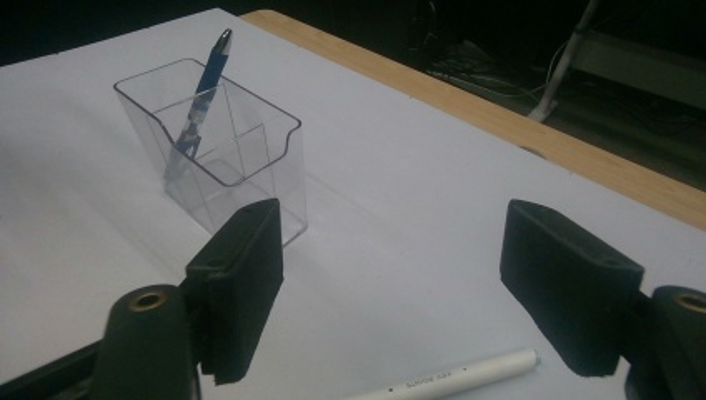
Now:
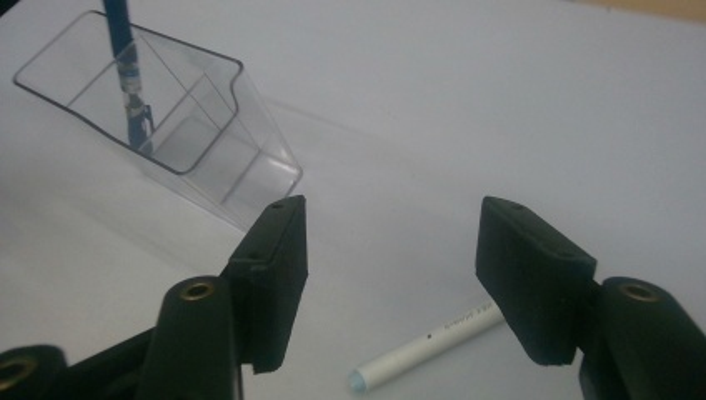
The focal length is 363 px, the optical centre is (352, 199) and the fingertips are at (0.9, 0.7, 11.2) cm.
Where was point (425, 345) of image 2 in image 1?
[387, 397]
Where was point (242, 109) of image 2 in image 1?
[286, 156]
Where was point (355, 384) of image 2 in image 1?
out of view
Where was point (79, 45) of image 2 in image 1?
[163, 81]
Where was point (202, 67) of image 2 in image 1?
[263, 118]
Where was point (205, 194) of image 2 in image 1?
[216, 221]
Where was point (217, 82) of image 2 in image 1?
[270, 133]
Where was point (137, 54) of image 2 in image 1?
[213, 96]
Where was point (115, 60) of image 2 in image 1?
[195, 96]
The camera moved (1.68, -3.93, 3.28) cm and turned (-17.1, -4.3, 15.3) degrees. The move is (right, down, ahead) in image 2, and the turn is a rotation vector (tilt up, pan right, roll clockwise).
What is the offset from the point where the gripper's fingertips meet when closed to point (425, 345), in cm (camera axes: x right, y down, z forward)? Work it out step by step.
In image 1: (387, 397)
Lens distortion: small
Without the rotation = (387, 397) rotated by (17.1, 4.3, -15.3) degrees = (443, 258)
Shift in y = 258 - 345 = -87 px
Pixels from centre = 258 - 199 = 59 px
Depth = (focal length * move down - pixels from centre * move ahead) / shift = (363 * (-3.93) - 59 * 3.28) / (-87) = (-1426.59 - 193.52) / (-87) = -1620.11 / (-87) = 18.6 cm
Right of the camera = (x - centre x) * depth / focal length = (425 - 352) * 18.6 / 363 = 3.7 cm
Down from the camera = (y - centre y) * depth / focal length = (345 - 199) * 18.6 / 363 = 7.5 cm
From the fingertips = (right, down, depth) - fingertips = (3.7, 7.5, 18.6) - (0.9, 0.7, 11.2) = (2.8, 6.8, 7.4) cm
Between the fingers? no
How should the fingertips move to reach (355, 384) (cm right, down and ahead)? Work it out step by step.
In image 1: out of view, so can't triangulate
Depth ~ 19.0 cm
Right of the camera = (x - centre x) * depth / focal length = (355 - 352) * 19.0 / 363 = 0.2 cm
Down from the camera = (y - centre y) * depth / focal length = (384 - 199) * 19.0 / 363 = 9.7 cm
From the fingertips = (right, down, depth) - fingertips = (0.2, 9.7, 19.0) - (0.9, 0.7, 11.2) = (-0.7, 9.0, 7.8) cm
Between the fingers? no
